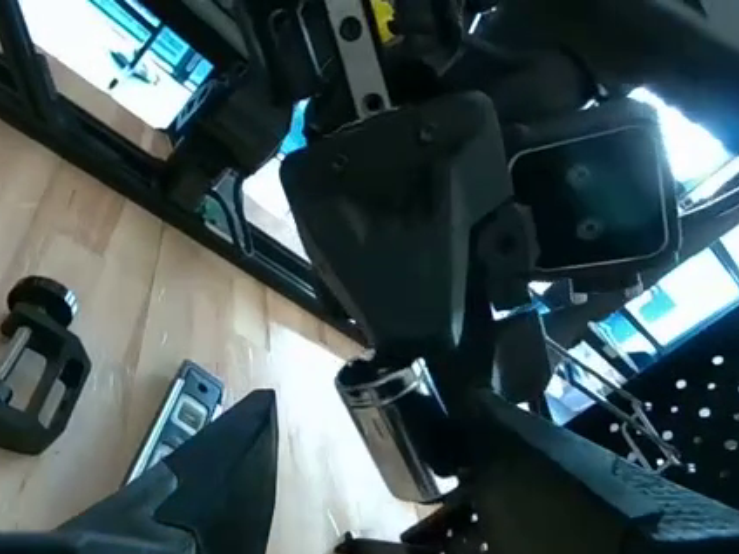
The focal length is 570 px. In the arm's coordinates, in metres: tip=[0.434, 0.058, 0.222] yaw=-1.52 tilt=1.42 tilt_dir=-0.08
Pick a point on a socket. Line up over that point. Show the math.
Socket: at (387, 420)
Where the gripper would land: (374, 410)
Error right in the image ≈ 0.001 m
Error up in the image ≈ -0.005 m
Image right, in the arm's axes = (cos(yaw), sin(yaw)) = (cos(-1.52), sin(-1.52)) = (0.051, -0.999)
Image up, in the arm's axes = (-sin(yaw), cos(yaw)) = (0.999, 0.051)
Move = error right × image right + error up × image up = 0.001 × (0.051, -0.999) + (-0.005) × (0.999, 0.051) = (-0.005, -0.001) m
Target = tip + move = (0.434, 0.058) + (-0.005, -0.001) = (0.429, 0.057) m
Length of the move = √((-0.005)² + (-0.001)²) = 0.005 m
Lined up to begin with (within 0.02 m)? 0.005 < 0.02, so yes
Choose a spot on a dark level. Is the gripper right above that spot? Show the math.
Dark level: at (178, 413)
Where the gripper would land: (374, 410)
Error right in the image ≈ 0.044 m, after correcting for the viewing angle (in raw pixels, the point is left of the landing spot)
Error up in the image ≈ 0.212 m
Image right, in the arm's axes = (cos(yaw), sin(yaw)) = (cos(-1.52), sin(-1.52)) = (0.051, -0.999)
Image up, in the arm's axes = (-sin(yaw), cos(yaw)) = (0.999, 0.051)
Move = error right × image right + error up × image up = 0.044 × (0.051, -0.999) + 0.212 × (0.999, 0.051) = (0.214, -0.033) m
Target = tip + move = (0.434, 0.058) + (0.214, -0.033) = (0.648, 0.025) m
Length of the move = √(0.214² + (-0.033)²) = 0.217 m
Lined up (within 0.02 m)? 0.217 ≥ 0.02, so no
